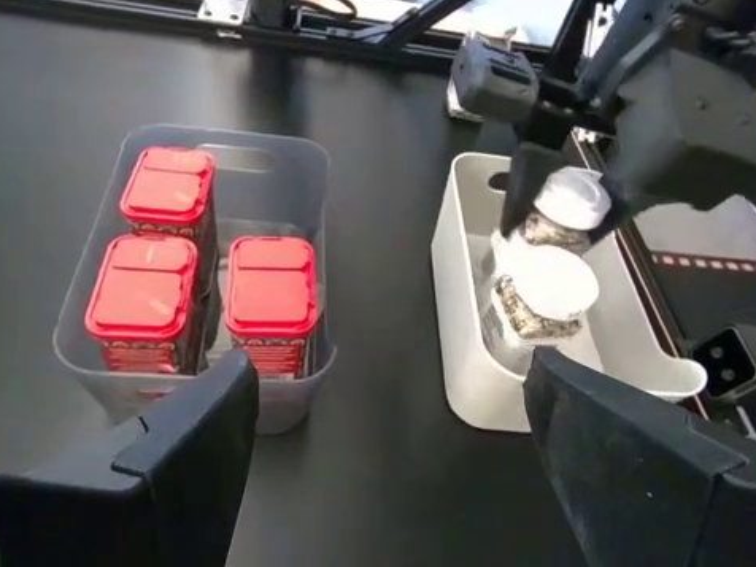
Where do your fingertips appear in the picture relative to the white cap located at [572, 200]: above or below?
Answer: The fingertips appear below the white cap located at [572, 200] in the picture.
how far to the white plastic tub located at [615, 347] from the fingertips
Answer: About 33.2 cm from the white plastic tub located at [615, 347].
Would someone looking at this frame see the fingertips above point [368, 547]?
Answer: Yes.
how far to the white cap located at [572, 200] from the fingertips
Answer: About 23.5 cm from the white cap located at [572, 200].
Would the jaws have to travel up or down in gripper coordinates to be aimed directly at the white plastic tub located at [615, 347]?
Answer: In the gripper frame, the vertical direction toward the white plastic tub located at [615, 347] is down.
